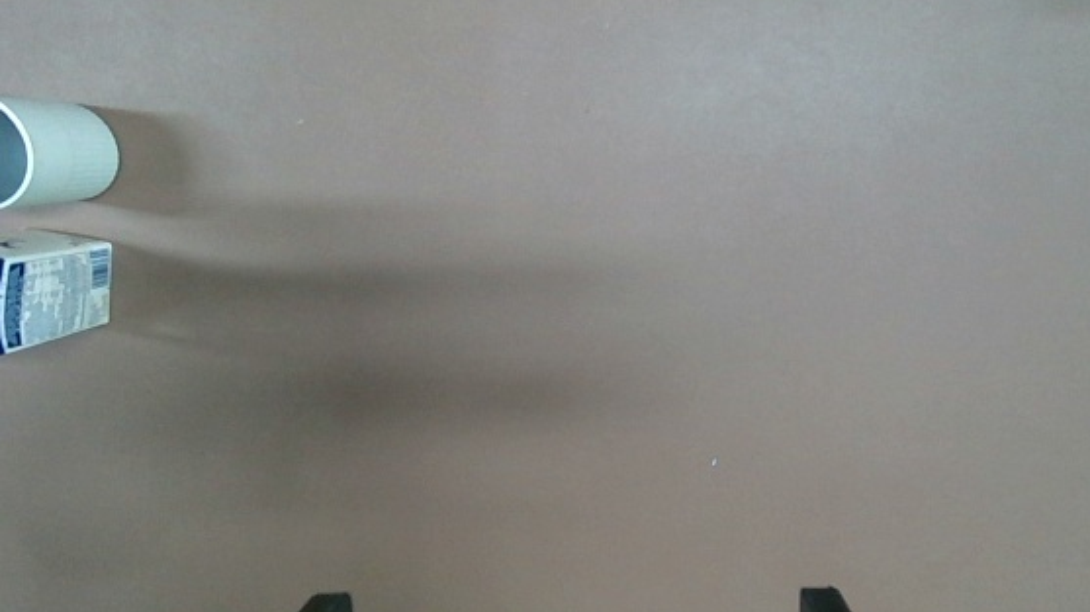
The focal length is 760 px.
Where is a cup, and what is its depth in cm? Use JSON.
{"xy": [59, 151], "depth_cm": 54.3}
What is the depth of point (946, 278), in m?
0.62
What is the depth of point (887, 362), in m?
0.64
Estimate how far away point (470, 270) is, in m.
0.63
